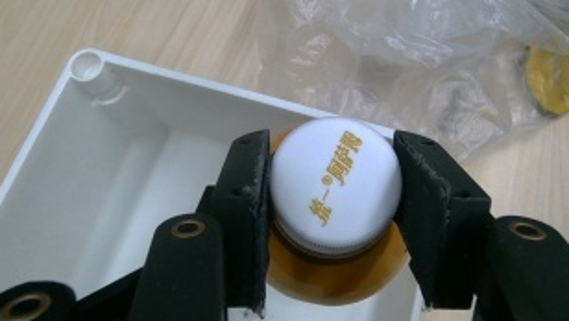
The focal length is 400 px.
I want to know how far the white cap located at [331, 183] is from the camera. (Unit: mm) 89 mm, roughly.
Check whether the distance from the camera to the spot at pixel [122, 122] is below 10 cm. No.
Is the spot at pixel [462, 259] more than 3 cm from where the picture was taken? Yes.
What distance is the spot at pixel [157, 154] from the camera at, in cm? I'd say 27.3 cm.
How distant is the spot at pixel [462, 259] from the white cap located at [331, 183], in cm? Around 3.0 cm, point to point.
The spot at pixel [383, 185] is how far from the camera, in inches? 3.5 in, roughly.
